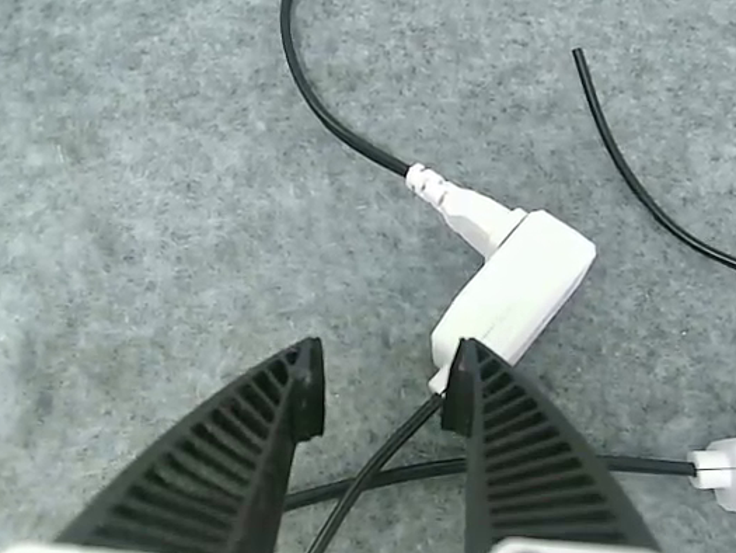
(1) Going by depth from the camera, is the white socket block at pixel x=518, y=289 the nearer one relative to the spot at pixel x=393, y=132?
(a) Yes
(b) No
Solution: a
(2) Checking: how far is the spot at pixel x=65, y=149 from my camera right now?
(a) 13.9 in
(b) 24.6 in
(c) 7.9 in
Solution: c
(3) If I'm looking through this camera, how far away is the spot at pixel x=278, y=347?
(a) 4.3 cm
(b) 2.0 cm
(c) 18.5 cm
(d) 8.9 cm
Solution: c
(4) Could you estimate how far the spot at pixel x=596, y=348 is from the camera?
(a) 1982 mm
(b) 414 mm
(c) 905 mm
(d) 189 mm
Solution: d
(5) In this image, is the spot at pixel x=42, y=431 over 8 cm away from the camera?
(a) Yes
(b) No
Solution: a
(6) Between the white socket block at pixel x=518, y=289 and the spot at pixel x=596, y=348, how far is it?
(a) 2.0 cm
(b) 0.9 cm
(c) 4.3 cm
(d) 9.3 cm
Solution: c
